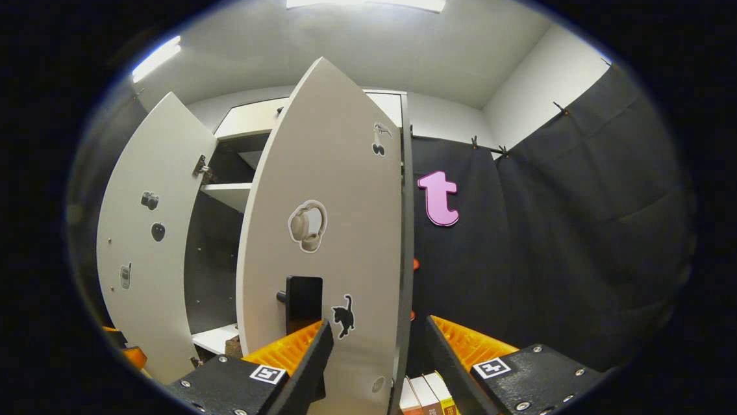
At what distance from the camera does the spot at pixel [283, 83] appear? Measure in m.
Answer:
1.467 m
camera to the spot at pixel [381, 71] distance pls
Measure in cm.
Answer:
143.3 cm
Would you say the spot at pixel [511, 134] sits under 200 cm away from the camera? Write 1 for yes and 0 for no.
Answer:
1
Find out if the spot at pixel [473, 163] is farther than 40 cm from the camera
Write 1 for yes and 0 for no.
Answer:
1
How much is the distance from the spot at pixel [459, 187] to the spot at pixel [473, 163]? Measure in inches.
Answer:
7.7 in
